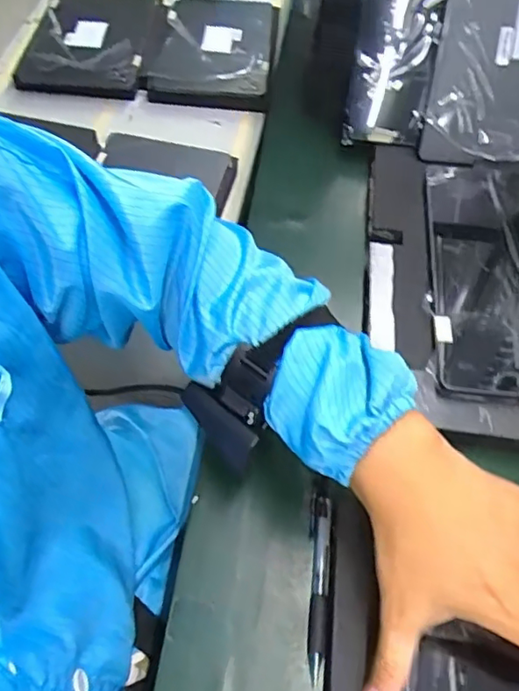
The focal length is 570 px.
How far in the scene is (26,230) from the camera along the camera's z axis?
0.302 m

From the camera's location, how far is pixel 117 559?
1.547 feet

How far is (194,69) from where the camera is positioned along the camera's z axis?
0.827m

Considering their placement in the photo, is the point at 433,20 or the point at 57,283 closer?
the point at 57,283

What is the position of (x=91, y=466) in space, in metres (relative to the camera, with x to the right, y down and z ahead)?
(-0.130, 0.094, 0.443)

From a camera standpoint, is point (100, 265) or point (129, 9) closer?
point (100, 265)

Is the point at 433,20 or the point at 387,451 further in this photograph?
the point at 433,20

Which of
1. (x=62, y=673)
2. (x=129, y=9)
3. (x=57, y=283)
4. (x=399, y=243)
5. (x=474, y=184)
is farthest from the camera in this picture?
(x=129, y=9)

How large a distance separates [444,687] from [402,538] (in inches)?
4.04

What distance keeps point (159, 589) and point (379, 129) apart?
1.681ft

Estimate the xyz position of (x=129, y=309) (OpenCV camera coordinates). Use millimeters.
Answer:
(-81, -22, 358)

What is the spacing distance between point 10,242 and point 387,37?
1.411ft

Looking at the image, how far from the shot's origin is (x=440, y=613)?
1.070ft

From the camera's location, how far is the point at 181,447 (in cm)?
63.3

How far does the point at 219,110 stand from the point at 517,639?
2.495 ft

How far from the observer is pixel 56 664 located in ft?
1.224

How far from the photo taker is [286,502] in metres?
0.435

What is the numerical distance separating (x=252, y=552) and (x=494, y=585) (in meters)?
0.171

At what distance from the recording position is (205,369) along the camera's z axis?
15.00 inches

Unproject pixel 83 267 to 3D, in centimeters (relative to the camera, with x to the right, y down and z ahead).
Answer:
(-10.0, -4.4, 32.8)

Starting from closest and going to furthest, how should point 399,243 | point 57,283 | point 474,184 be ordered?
point 57,283 < point 399,243 < point 474,184

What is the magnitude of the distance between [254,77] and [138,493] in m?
0.592

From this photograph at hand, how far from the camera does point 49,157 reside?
12.77 inches
